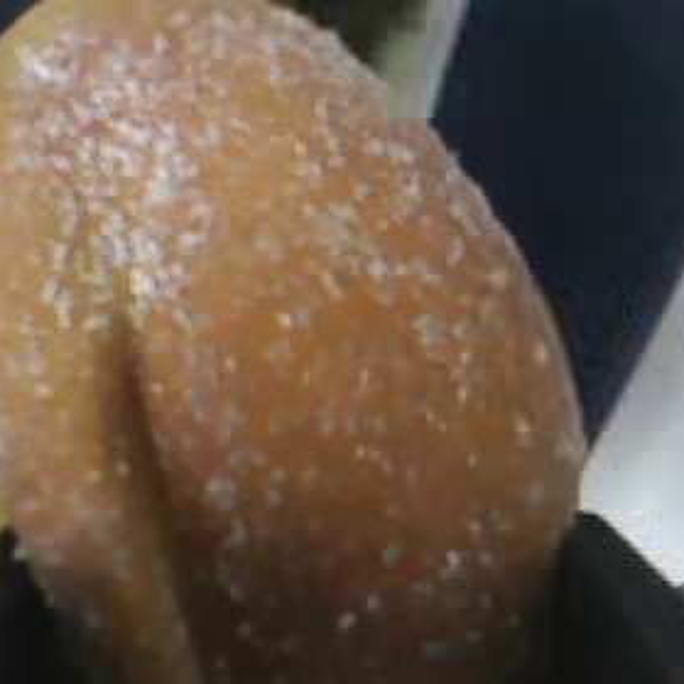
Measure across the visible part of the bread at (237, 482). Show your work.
Real size ≈ 5.2 cm
Opposite edges: (28, 553), (567, 371)
Size in pixels = sqrt((567 - 28)^2 + (553 - 371)^2) = 569 px
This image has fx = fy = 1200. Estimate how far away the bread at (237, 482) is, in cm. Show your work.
Depth = focal length * real size / size in pixels = 1200 * 5.2 / 569 = 11.0 cm
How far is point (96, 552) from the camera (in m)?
0.104
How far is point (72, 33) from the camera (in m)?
0.112
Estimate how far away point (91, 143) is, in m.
0.108
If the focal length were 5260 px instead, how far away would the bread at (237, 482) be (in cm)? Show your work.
Depth = focal length * real size / size in pixels = 5260 * 5.2 / 569 = 48.1 cm
